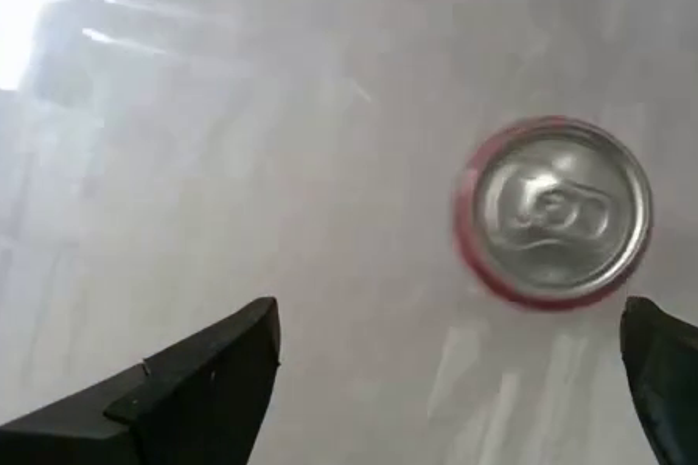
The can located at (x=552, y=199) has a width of 0.103 m.
